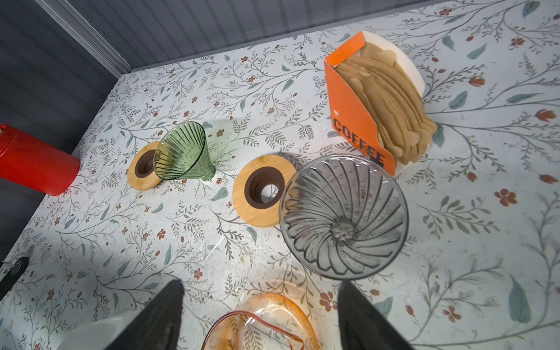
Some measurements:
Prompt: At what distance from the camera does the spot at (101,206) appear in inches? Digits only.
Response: 17

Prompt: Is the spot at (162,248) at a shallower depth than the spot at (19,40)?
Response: Yes

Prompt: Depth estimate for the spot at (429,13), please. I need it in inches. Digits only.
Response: 15

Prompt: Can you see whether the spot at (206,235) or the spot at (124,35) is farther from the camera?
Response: spot at (124,35)

